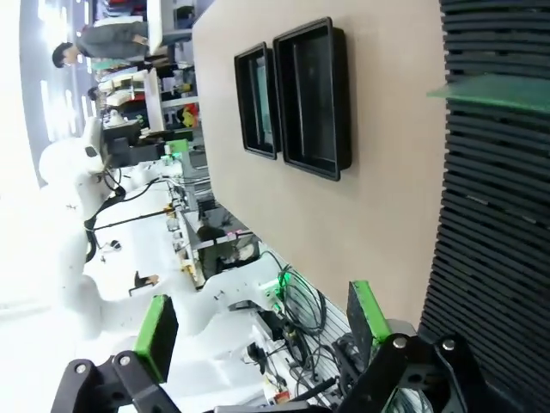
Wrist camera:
point 451,280 depth from viewpoint:
24.5 centimetres
estimated 3D distance, point 10,206 to point 164,249:
255.2 centimetres
point 472,322 depth estimate:
22.7 centimetres
3D distance between point 451,280 and point 117,124:
60.1 centimetres
distance from camera to point 10,206:
298.7 centimetres
point 199,59 to point 472,322 dist:
93.4 centimetres
point 125,230 z-depth:
259.2 centimetres
